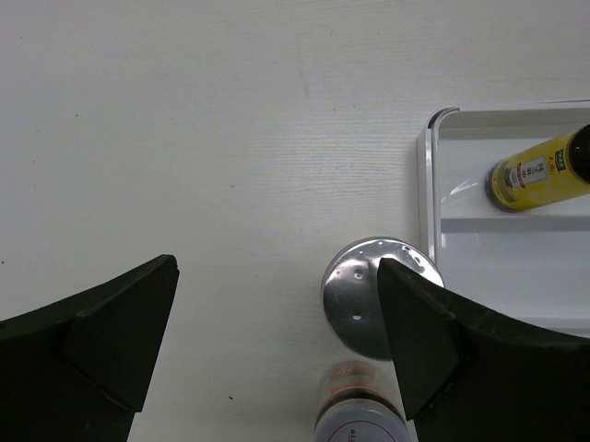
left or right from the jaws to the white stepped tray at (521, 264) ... Right.
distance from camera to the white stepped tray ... 11.5 inches.
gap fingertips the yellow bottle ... 7.2 inches.
